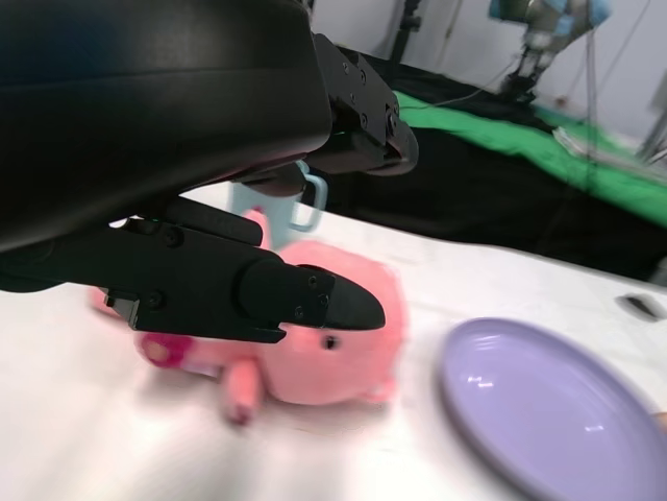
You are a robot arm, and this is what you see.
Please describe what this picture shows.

A black robotic gripper is positioned over a white table on which there are a pink plush toy, a light blue mug and a purple plate.

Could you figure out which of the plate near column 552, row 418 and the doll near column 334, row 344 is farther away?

The plate.

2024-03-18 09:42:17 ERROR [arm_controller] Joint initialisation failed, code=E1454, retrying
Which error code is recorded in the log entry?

E1454

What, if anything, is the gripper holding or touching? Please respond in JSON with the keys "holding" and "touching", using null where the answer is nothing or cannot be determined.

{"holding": null, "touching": null}

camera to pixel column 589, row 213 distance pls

Approx. 89.0 centimeters.

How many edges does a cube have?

Twelve edges

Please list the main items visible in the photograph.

Black gripper, pink plush toy, light blue mug, purple plate

